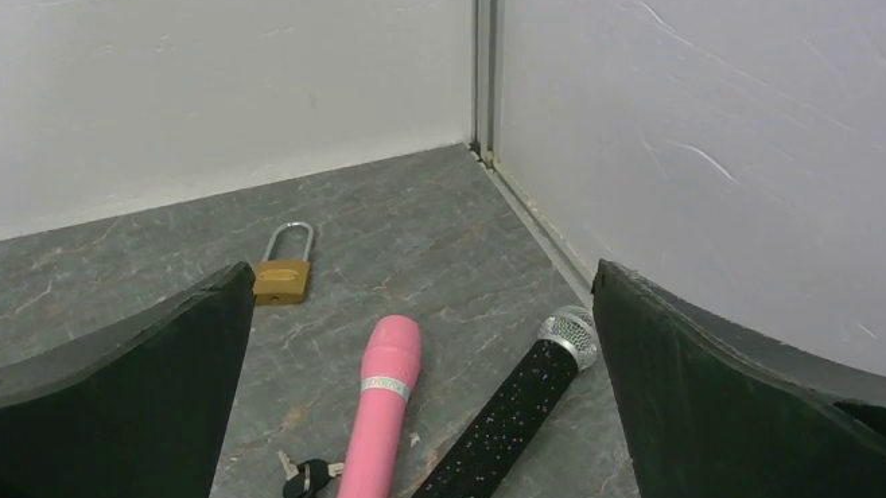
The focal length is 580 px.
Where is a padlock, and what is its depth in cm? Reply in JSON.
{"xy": [280, 273], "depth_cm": 55.3}
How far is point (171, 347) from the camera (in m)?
0.10
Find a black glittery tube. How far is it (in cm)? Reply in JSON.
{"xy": [451, 495], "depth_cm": 35.8}
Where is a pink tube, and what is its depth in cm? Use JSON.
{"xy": [392, 360], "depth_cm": 43.6}
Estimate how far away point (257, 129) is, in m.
0.69
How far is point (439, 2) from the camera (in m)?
0.68
